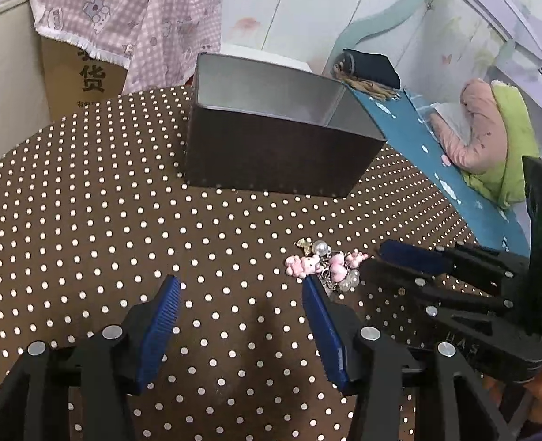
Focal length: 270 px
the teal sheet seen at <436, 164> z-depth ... 1065 millimeters
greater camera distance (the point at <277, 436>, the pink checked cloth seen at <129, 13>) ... the pink checked cloth seen at <129, 13>
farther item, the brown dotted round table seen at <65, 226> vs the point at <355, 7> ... the point at <355, 7>
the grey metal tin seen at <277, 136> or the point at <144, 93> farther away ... the point at <144, 93>
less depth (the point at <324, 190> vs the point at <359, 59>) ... the point at <324, 190>
